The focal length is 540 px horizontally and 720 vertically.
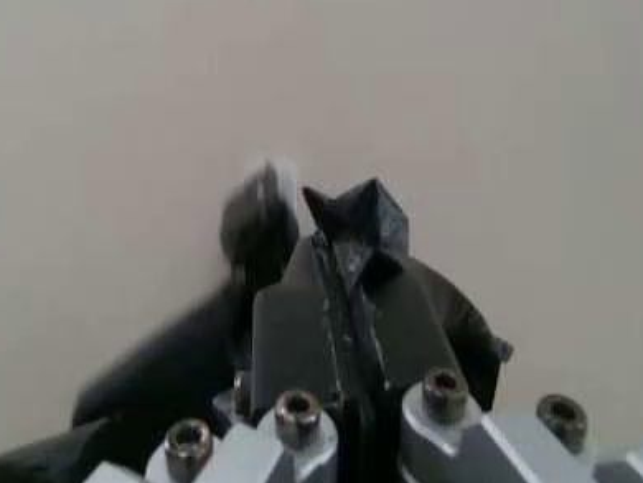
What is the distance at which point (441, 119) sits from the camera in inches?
19.85

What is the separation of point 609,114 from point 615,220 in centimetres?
6.8

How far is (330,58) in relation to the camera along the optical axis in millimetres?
533

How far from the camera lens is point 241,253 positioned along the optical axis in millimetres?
489

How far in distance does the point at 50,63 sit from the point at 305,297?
0.591 metres

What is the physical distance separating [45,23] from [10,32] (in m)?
0.050

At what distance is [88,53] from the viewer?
58.7cm

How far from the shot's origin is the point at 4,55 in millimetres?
611

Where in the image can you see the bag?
(356, 218)

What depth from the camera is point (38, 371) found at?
1.811 ft

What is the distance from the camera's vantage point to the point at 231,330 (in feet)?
1.497

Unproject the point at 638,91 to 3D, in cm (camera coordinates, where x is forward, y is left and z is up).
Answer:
(47.5, -26.1, 9.3)

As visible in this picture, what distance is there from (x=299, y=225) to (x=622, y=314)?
271mm

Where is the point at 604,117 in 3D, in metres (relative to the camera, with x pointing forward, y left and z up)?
(0.478, -0.235, 0.077)

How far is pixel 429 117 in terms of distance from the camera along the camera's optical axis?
19.94 inches
